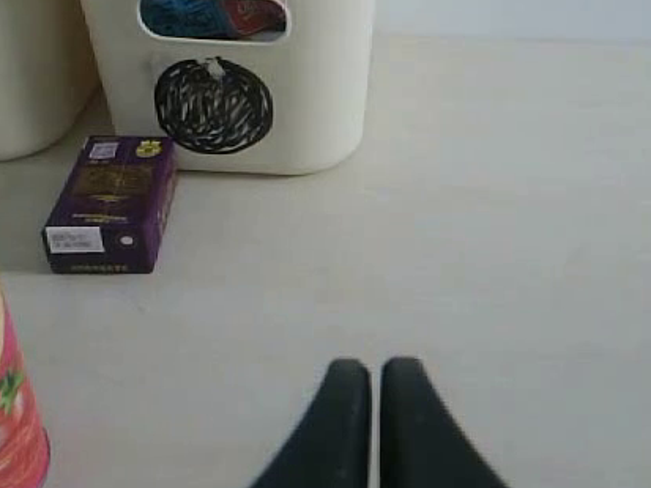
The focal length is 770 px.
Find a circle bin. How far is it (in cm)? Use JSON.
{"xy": [300, 126], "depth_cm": 45.1}
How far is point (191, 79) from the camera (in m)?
0.43
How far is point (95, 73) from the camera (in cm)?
53.0
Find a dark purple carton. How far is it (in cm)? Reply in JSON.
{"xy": [103, 229], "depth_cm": 38.2}
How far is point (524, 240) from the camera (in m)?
0.43
